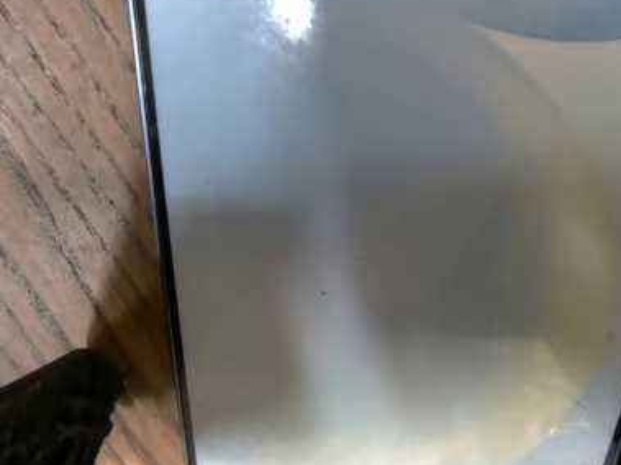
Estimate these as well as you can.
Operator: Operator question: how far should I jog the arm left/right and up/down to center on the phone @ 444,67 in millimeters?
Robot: right: 12 and up: 55
